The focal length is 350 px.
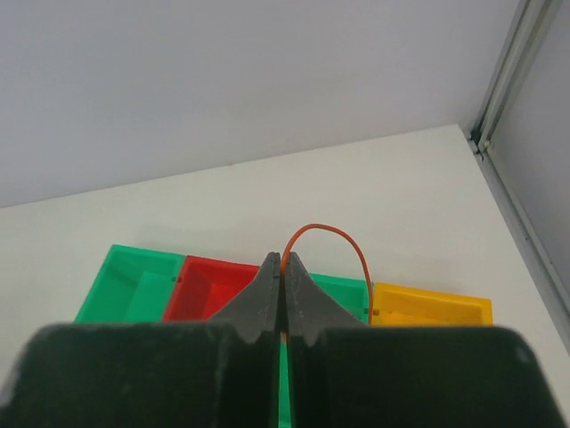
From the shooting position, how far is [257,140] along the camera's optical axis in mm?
585

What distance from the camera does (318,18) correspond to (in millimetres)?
421

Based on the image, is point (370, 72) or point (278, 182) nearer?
point (370, 72)

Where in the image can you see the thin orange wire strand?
(318, 226)

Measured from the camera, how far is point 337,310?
0.085 metres

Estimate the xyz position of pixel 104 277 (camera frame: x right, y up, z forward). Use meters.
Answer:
(-0.245, -0.080, 0.467)

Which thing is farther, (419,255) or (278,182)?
(278,182)

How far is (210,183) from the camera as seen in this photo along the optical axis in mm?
616

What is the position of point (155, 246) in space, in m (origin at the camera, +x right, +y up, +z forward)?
(-0.215, -0.045, 0.569)

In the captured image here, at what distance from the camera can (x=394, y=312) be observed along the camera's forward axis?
42.7 cm

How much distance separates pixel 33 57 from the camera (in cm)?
43.7

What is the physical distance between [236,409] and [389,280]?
45.6cm

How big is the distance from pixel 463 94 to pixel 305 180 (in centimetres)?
27.7

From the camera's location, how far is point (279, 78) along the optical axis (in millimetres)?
487

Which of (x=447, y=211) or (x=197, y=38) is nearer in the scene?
(x=197, y=38)

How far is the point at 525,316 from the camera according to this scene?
16.25 inches

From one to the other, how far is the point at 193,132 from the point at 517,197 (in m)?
0.516

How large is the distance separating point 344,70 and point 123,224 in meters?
0.442
